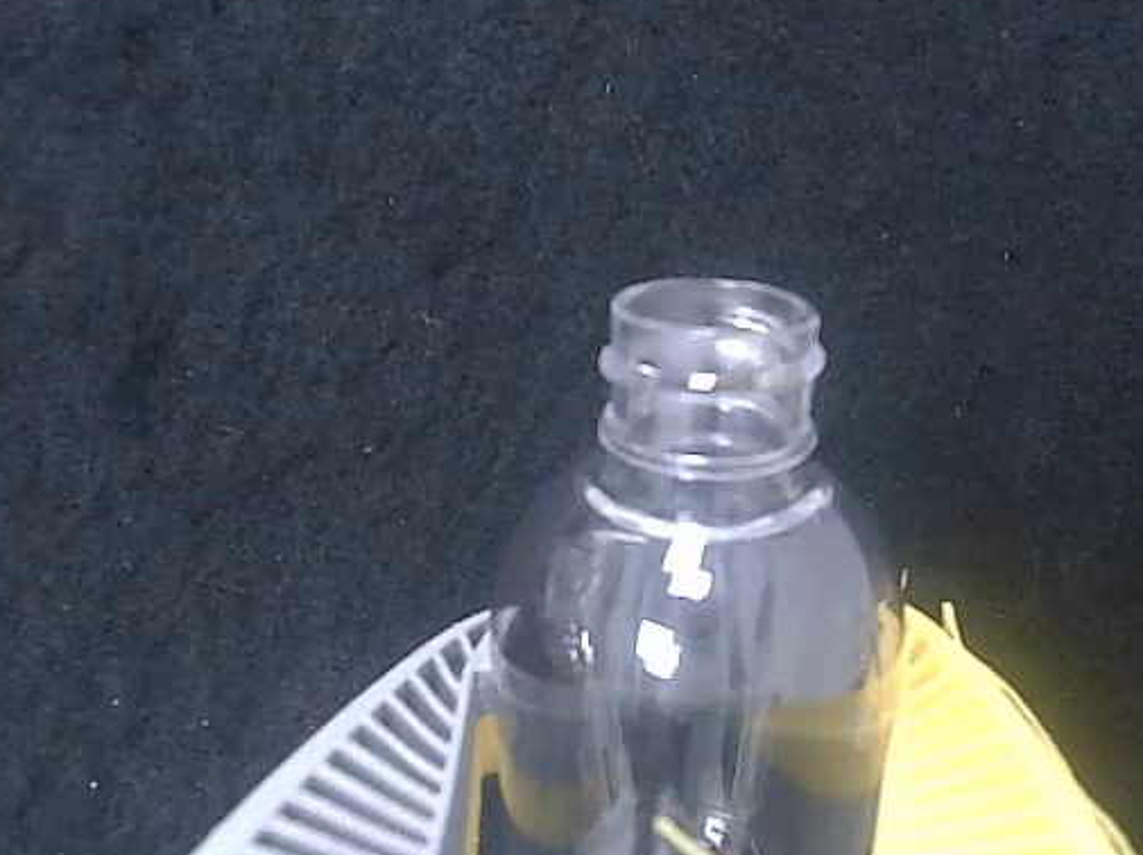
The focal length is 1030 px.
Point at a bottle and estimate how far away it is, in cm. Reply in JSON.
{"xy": [700, 611], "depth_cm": 10.2}
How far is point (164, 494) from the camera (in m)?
0.179
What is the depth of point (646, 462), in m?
0.106
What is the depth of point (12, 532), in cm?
17.5
